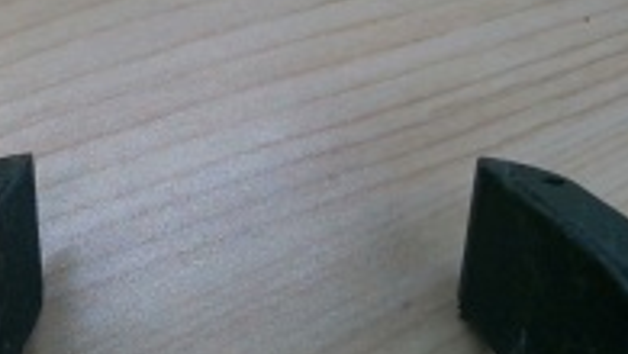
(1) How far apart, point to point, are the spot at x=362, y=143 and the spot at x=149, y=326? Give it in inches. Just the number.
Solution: 1.9
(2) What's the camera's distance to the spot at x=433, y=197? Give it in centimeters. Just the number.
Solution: 12.0
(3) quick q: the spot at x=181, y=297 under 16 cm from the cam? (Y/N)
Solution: Y.
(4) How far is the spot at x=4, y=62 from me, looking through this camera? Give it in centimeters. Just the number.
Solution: 11.9
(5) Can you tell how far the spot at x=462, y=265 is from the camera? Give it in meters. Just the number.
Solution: 0.111
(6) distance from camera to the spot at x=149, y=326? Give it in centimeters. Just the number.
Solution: 10.1
